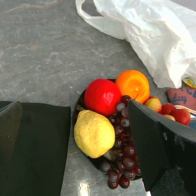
In the direction the gripper is pointing, how far off is the plate at (79, 106)? Use centimetres. Format: JSON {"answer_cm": 13.4}
Exercise: find the lateral displacement from the fingertips to the plate at (79, 106). Use centimetres. Format: JSON Count left as positive. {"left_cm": -0.9}
